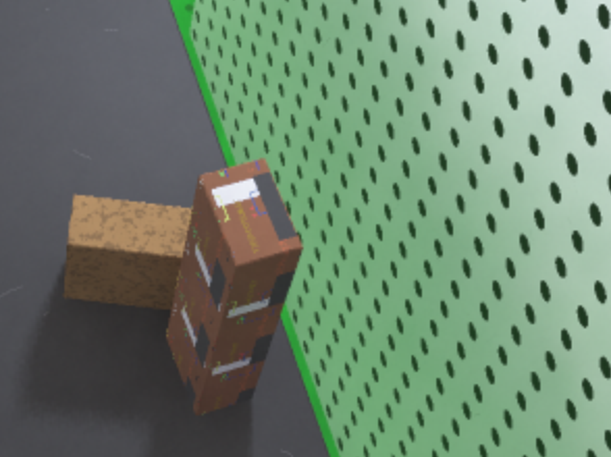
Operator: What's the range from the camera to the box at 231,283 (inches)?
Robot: 31.6
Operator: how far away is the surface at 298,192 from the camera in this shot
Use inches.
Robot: 69.9
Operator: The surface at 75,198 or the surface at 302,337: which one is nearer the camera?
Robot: surface at 75,198
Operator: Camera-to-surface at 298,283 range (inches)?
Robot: 72.9
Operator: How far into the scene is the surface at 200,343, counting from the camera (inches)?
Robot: 35.4
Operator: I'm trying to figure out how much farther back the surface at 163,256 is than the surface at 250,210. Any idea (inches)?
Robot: 4.8
